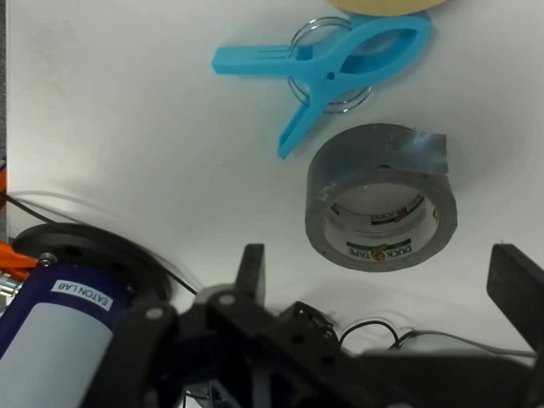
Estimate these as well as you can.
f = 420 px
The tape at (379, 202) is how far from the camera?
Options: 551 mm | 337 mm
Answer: 337 mm
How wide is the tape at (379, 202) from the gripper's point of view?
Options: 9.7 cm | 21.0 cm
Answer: 9.7 cm
